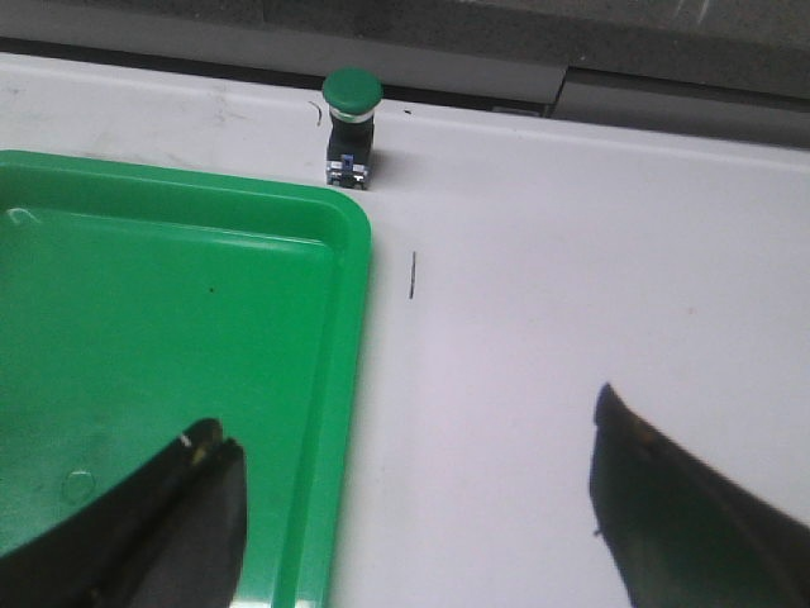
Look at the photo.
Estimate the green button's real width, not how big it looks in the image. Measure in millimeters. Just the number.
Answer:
36
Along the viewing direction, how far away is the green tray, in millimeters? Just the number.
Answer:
379
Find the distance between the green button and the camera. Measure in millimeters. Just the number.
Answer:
392
